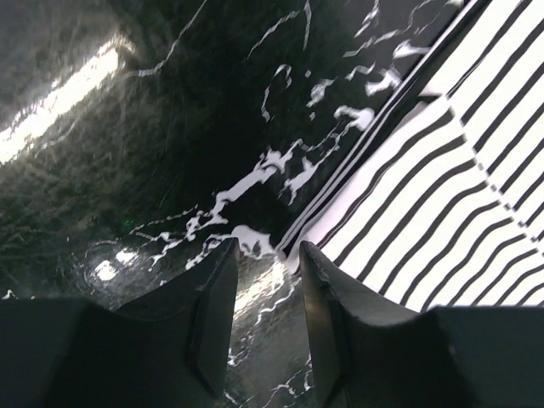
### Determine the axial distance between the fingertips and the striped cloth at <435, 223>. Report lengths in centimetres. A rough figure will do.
about 3 cm

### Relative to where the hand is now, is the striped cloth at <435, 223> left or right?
right

